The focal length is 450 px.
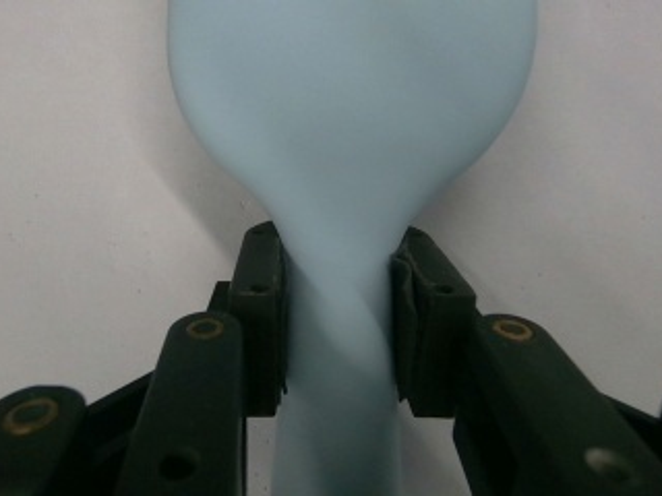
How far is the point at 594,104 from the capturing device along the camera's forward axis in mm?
116

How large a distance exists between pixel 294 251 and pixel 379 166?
0.069 feet

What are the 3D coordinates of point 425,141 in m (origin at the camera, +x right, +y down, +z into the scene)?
(0.015, -0.018, 0.076)

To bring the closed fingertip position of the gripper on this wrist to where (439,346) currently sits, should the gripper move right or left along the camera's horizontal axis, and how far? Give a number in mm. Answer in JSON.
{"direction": "right", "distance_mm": 17}

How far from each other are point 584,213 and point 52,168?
138 mm

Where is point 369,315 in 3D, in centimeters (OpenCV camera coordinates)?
(0.7, 1.2, 8.1)

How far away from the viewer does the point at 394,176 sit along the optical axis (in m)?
0.077

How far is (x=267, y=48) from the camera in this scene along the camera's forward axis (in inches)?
2.76

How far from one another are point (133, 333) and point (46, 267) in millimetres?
31

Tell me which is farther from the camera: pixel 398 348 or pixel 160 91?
pixel 160 91

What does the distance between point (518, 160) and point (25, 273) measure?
13.1 centimetres

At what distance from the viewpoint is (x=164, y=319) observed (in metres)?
0.112

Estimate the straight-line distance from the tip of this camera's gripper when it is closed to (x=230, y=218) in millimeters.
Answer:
30

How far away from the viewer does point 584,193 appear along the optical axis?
0.113m

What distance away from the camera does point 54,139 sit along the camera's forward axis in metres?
0.119

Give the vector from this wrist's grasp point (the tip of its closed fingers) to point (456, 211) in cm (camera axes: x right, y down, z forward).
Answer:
(3.0, -1.5, 0.1)

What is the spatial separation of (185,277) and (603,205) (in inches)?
4.10

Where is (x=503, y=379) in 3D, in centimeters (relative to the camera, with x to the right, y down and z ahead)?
(2.2, 1.7, 6.0)

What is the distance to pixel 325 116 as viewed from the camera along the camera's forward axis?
73 millimetres

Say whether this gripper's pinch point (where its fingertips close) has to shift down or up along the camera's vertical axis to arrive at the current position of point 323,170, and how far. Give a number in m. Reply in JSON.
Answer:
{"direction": "up", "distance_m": 0.019}

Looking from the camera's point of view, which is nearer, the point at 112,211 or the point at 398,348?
the point at 398,348

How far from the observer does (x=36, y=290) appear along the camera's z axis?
114 mm

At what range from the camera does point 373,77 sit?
0.071 meters

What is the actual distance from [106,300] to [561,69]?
0.131m
